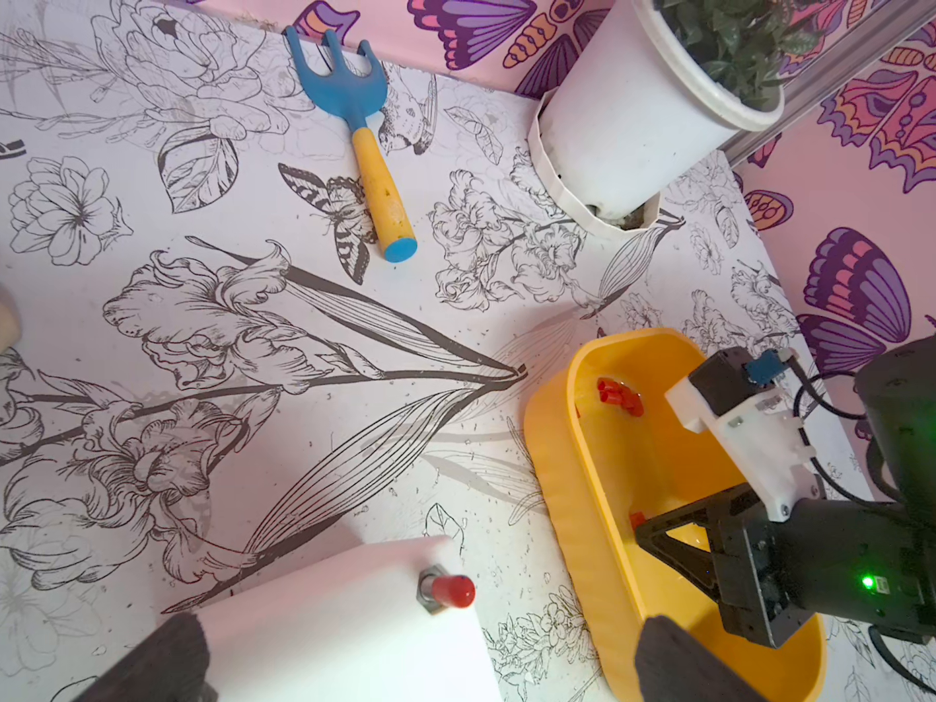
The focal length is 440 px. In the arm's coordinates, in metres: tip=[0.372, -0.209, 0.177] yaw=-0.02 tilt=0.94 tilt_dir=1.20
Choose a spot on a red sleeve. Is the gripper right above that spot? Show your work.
Red sleeve: pixel (446, 589)
Where the gripper would land: (350, 624)
Gap right in the image ~ 0.027 m
Gap up in the image ~ 0.010 m
Image right, in the arm's axes = (cos(yaw), sin(yaw)) = (cos(-0.02), sin(-0.02)) = (1.000, -0.020)
Image up, in the arm's axes = (-sin(yaw), cos(yaw)) = (0.020, 1.000)
Move = gap right * image right + gap up * image up = 0.027 * (1.000, -0.020) + 0.010 * (0.020, 1.000) = (0.027, 0.009) m
Target = tip + move = (0.372, -0.209) + (0.027, 0.009) = (0.399, -0.200) m
Distance to move = sqrt(0.027**2 + 0.009**2) = 0.028 m
Lined up (within 0.02 m)? 0.028 >= 0.02, so no
